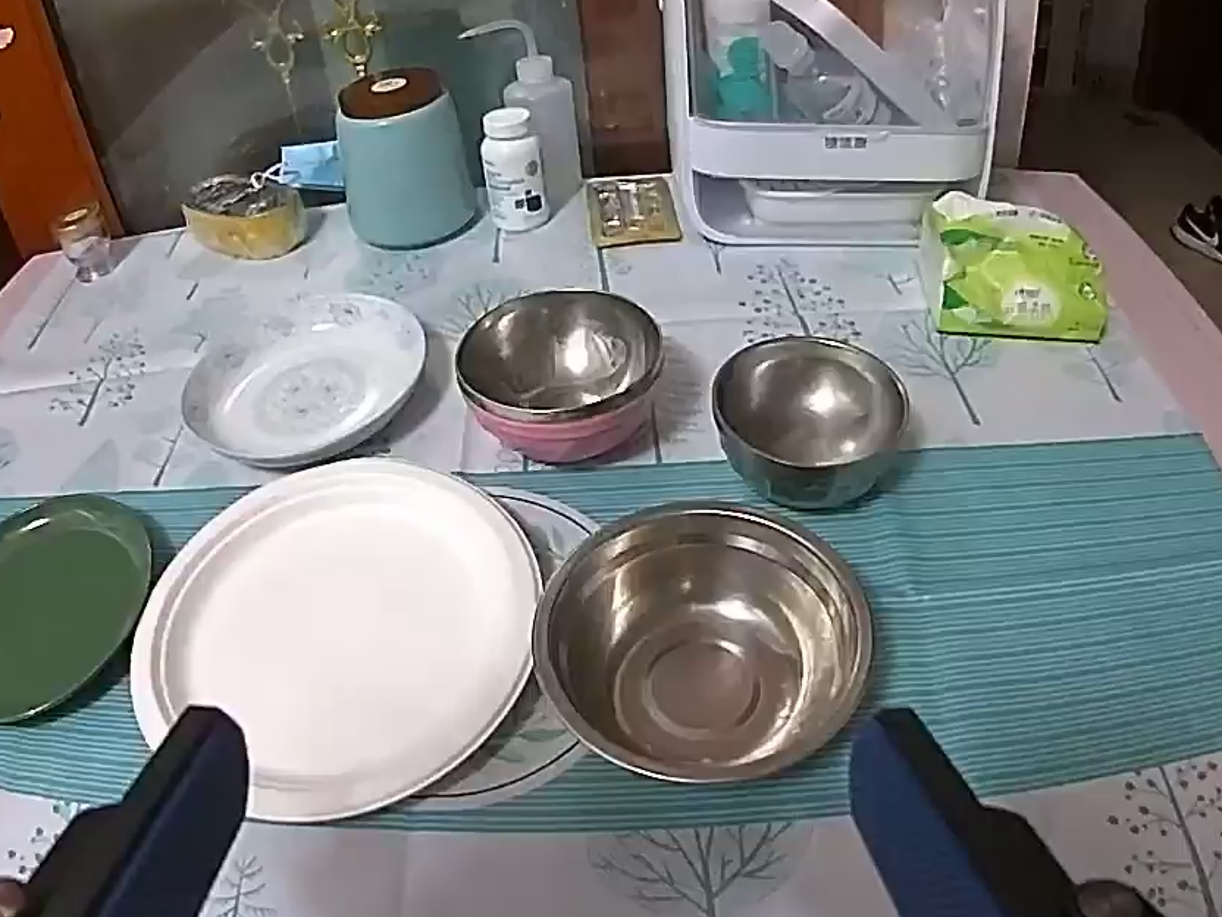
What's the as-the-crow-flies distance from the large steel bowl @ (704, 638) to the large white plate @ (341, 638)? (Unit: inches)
7.5in
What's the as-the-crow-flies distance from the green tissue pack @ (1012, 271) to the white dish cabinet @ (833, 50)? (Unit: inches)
7.9in
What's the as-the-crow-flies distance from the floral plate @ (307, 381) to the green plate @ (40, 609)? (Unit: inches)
9.7in
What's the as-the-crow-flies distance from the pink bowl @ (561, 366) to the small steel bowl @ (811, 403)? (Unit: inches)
6.0in
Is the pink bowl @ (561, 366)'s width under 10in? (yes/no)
yes
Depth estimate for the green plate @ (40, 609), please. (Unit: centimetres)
49.4cm
